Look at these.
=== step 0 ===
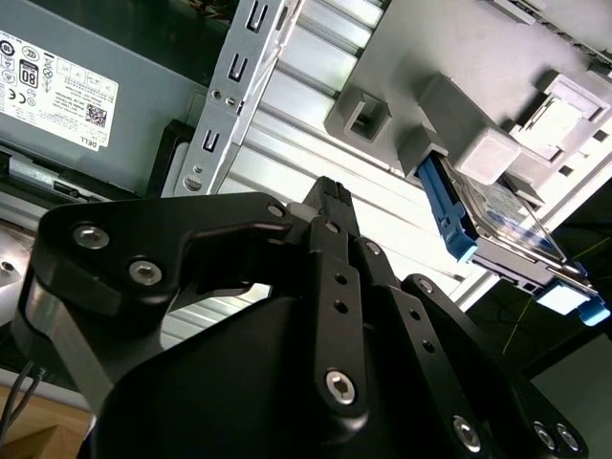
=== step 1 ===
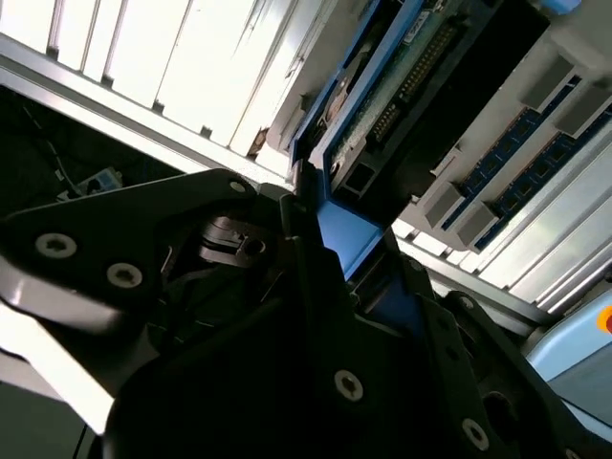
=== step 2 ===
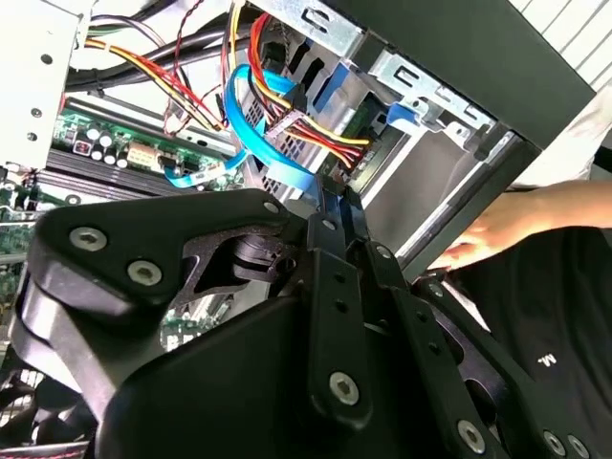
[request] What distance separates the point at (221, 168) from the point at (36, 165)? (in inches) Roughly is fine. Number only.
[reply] 6
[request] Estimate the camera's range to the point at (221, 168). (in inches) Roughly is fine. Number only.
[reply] 11
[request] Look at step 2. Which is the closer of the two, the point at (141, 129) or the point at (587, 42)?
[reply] point at (141, 129)
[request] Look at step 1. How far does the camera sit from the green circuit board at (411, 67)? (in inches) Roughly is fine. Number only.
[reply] 4
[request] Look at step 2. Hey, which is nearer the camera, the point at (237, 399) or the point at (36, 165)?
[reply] point at (237, 399)
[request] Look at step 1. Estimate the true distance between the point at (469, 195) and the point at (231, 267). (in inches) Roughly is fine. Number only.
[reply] 9
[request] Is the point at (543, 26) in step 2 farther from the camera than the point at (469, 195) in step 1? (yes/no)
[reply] Yes.
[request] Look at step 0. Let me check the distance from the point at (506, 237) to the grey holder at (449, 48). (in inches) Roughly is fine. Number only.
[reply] 7
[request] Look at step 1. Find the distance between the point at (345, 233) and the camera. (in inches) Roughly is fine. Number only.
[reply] 5
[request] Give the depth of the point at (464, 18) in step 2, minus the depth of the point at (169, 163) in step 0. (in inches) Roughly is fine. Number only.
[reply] -2
